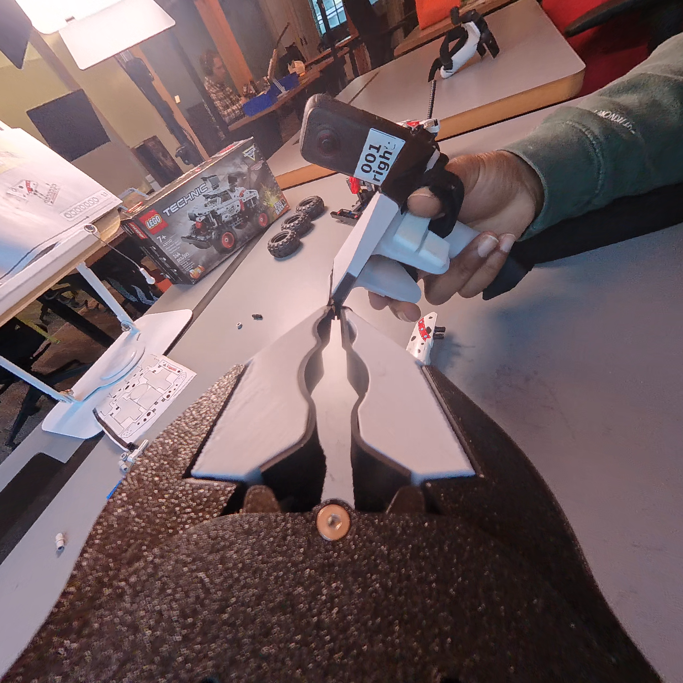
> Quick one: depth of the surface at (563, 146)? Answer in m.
About 0.206 meters
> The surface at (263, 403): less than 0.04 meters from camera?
No
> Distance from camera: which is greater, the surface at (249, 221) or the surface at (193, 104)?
The surface at (193, 104)
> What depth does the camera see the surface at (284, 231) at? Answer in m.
About 0.494 meters
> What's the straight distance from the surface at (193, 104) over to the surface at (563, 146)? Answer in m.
About 4.362 meters
